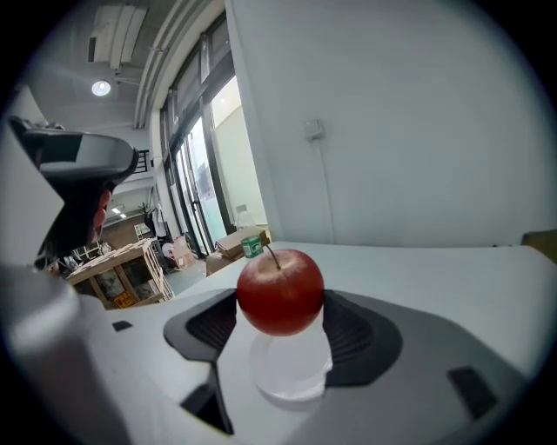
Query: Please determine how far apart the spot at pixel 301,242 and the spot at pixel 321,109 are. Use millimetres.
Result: They're about 643 mm apart.
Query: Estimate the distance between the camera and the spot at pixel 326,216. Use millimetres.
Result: 582 mm, roughly.
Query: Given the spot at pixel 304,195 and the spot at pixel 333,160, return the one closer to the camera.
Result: Looks like the spot at pixel 333,160.
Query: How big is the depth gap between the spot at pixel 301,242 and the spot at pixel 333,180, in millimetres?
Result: The spot at pixel 301,242 sits 172 mm further back.
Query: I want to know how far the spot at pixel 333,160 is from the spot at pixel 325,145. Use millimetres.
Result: I'd say 74 mm.
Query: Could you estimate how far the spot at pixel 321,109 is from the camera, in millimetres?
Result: Its depth is about 448 mm.
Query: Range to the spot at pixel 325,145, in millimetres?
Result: 494 mm from the camera.
